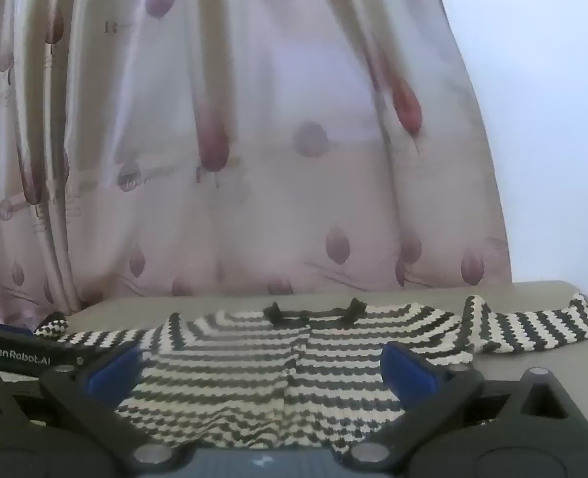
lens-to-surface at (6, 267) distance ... 39 in
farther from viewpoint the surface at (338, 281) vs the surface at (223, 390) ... the surface at (338, 281)
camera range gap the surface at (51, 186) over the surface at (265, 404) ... 18 in
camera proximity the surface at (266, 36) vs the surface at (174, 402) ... the surface at (174, 402)
